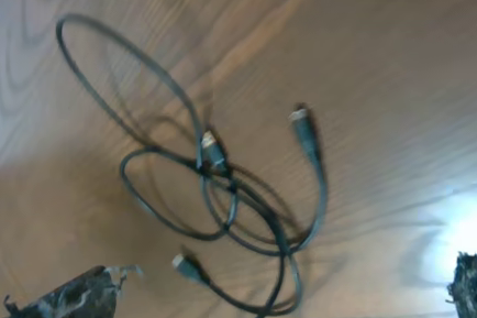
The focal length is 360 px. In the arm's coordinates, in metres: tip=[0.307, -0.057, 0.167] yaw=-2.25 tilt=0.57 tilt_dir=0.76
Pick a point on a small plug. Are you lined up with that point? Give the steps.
Small plug: pixel (185, 263)
Where the gripper would land: (422, 142)
Gap right in the image ~ -0.245 m
Gap up in the image ~ -0.190 m
Image right, in the arm's axes = (cos(yaw), sin(yaw)) = (cos(-2.25), sin(-2.25)) = (-0.628, -0.778)
Image up, in the arm's axes = (-sin(yaw), cos(yaw)) = (0.778, -0.628)
Move = gap right * image right + gap up * image up = -0.245 * (-0.628, -0.778) + (-0.190) * (0.778, -0.628) = (0.006, 0.310) m
Target = tip + move = (0.307, -0.057) + (0.006, 0.310) = (0.313, 0.253) m
Length of the move = sqrt(0.006**2 + 0.310**2) = 0.310 m
Lined up (within 0.02 m)? 0.310 >= 0.02, so no
